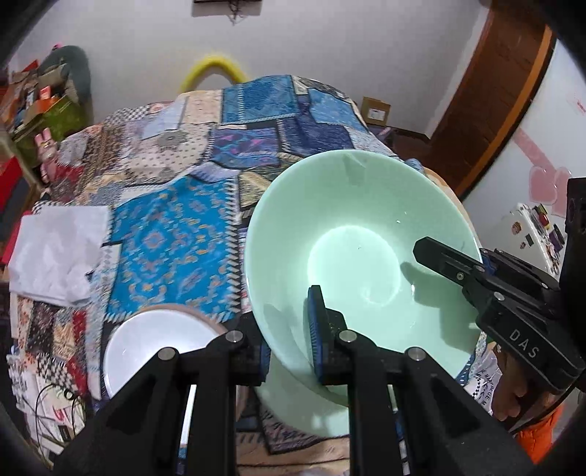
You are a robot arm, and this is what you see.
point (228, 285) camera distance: 28 centimeters.
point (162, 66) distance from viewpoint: 93 centimeters.
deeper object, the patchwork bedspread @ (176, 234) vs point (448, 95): Point (448, 95).
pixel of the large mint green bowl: (352, 234)
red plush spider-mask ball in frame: No.
